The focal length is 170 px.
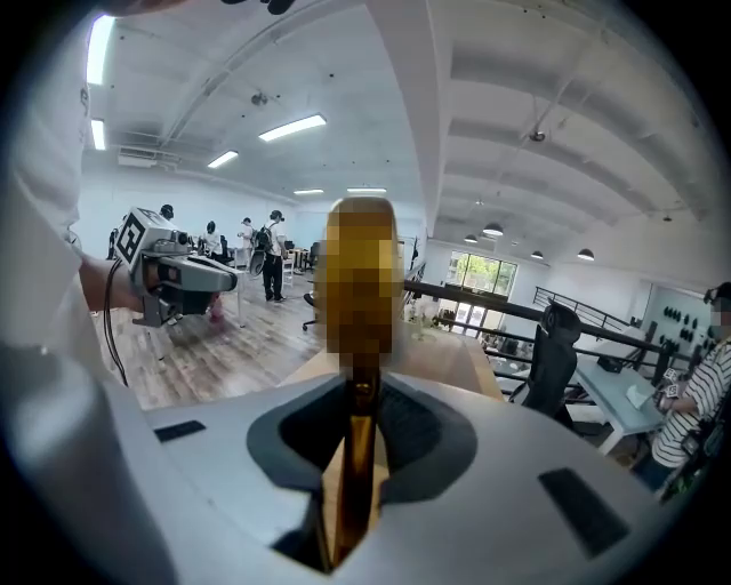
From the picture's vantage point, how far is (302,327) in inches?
91.02

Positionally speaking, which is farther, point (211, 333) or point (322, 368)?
point (211, 333)

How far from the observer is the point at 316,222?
213.77 inches

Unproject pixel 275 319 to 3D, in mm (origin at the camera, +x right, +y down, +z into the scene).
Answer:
(-1365, 448, 2395)

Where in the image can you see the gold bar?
[356,457]

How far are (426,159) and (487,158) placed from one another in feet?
9.396

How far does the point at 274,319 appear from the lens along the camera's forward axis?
238.9 cm

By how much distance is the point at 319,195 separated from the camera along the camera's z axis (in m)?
5.366

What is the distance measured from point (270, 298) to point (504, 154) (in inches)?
216.57

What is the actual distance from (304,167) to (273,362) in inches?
214.31

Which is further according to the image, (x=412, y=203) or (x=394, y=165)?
(x=412, y=203)

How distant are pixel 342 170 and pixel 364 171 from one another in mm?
714

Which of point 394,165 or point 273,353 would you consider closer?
point 273,353

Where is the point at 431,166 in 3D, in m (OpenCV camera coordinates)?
(0.648, -1.239, 1.451)

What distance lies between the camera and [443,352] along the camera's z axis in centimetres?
53.0

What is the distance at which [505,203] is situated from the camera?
4.151 metres

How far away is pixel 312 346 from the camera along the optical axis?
1.933m

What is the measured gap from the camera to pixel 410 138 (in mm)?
2829
